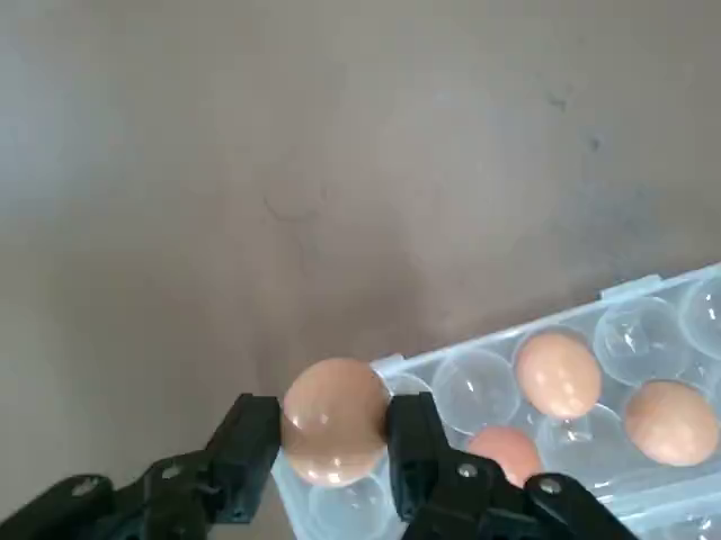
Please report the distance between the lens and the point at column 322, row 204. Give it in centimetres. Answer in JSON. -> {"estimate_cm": 28.3}
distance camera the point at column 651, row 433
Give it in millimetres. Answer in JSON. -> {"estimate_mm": 225}
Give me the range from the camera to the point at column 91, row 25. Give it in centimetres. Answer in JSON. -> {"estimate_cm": 29.5}
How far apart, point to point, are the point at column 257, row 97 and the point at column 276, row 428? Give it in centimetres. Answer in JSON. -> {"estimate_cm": 23.0}
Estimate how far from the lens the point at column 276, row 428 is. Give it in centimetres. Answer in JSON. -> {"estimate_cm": 12.7}
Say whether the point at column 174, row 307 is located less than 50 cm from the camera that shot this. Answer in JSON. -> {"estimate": true}
